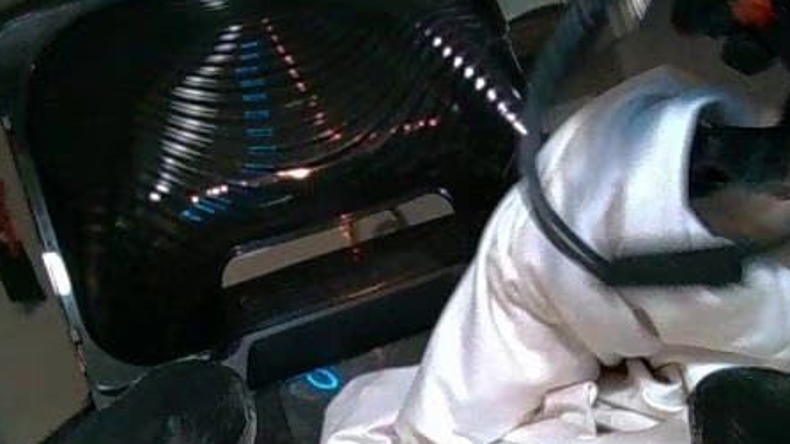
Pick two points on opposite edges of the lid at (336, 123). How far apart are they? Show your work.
Actual size ≈ 45.7 cm
Edges: (38, 217), (516, 67)
Size in the image = √((516 − 38)² + (217 − 67)²) = 501 px
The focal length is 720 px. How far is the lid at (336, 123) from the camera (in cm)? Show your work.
Distance from the camera = focal length × actual size ÷ size in the image = 720 × 45.7 ÷ 501 = 65.7 cm
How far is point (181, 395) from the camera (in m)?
0.083
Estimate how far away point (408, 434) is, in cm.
31.2
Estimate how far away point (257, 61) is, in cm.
65.3
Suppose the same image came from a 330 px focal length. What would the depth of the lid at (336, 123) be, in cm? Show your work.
Distance from the camera = focal length × actual size ÷ size in the image = 330 × 45.7 ÷ 501 = 30.1 cm
